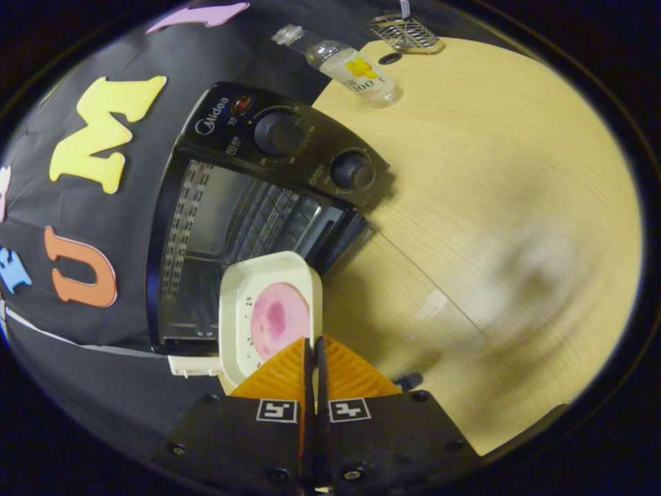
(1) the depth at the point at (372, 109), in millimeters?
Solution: Somewhere near 255 mm.
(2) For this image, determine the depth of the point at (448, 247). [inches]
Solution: I'd estimate 6.8 in.
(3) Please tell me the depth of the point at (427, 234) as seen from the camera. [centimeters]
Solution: It's roughly 18.8 cm from the lens.
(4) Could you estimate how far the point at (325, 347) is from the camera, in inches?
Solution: Somewhere near 4.7 in.
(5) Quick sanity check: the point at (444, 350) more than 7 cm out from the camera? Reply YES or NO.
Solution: YES
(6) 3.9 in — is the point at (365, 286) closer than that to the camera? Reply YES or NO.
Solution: NO
